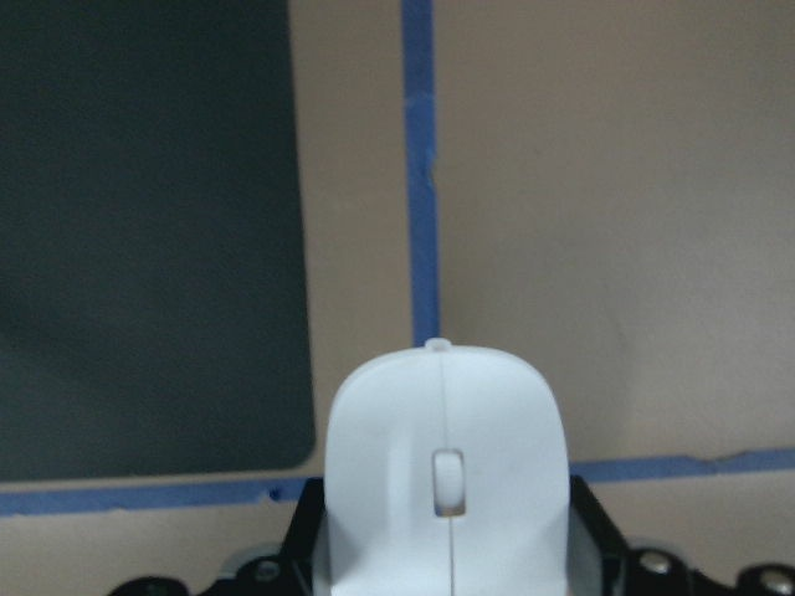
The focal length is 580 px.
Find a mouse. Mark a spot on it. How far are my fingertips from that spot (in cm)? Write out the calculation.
Where the fingertips would meet: at (442, 505), depth ≈ 16.0 cm
Mouse: at (445, 478), depth ≈ 12.9 cm
Ahead = object depth − fingertip depth = 12.9 − 16.0 = -3.1 cm
Right of the fingertips ≈ -0.2 cm
Down from the fingertips ≈ -1.7 cm
Total distance = √(ahead² + right² + down²) = √((-3.1)² + (-0.2)² + (-1.7)²) = 3.5 cm
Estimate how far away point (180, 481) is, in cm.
21.3
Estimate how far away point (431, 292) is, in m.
0.203
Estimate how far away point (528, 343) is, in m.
0.211
